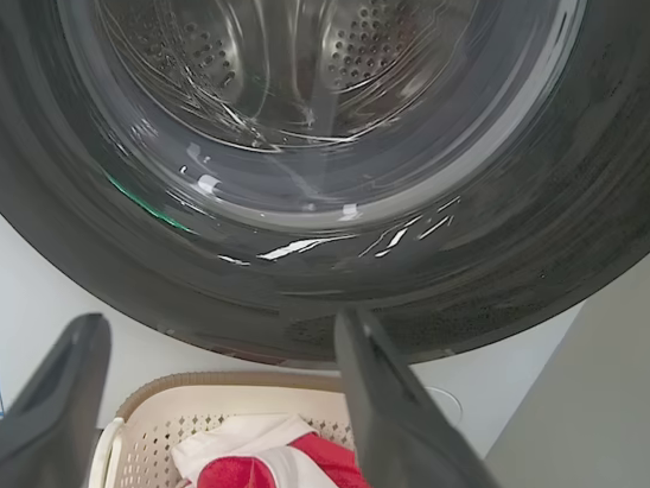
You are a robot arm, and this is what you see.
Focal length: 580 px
**Need the closer of the spot at (10, 238) and the spot at (625, 106) to the camera.**
spot at (625, 106)

**Measure how far the spot at (118, 90) and the spot at (368, 281) are from each other. Answer in cm.**
23.4

**Checking: how far is the spot at (445, 480) from my camera right now? Answer in cm.**
7.0

**What's the distance from my viewpoint to the spot at (368, 281)? Answer in cm.**
45.2

**What's the distance from my viewpoint to the spot at (502, 360)? Answer in cm.**
57.4

